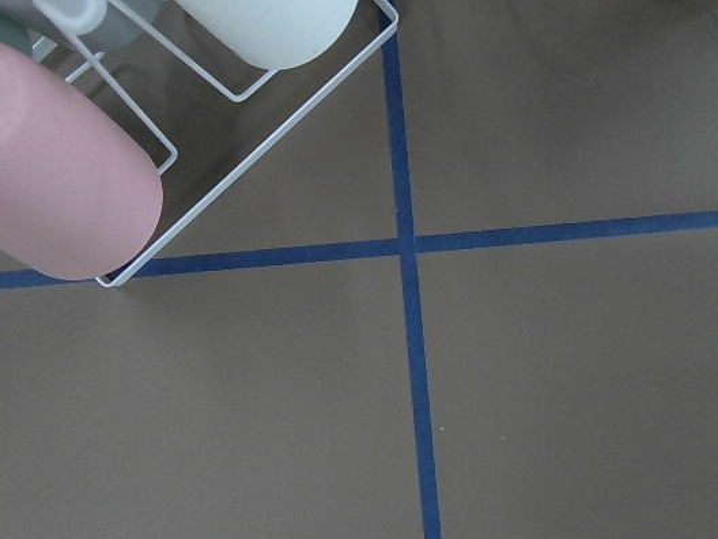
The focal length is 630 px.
Work out how far the spot at x=220, y=312 is from the camera's viewpoint. [cm]
36.7
Range to the spot at x=596, y=443? [cm]
36.4
Give the 3D distance separating the spot at x=220, y=459 and the spot at x=596, y=443. [cm]
21.6
Guess how far the spot at x=422, y=527 is from the lens. [cm]
36.4
what is distance of the spot at x=405, y=8 to the camera
[cm]
36.9
Depth reading at the spot at x=497, y=176? [cm]
36.7
What's the depth to the spot at x=550, y=274? [cm]
36.5
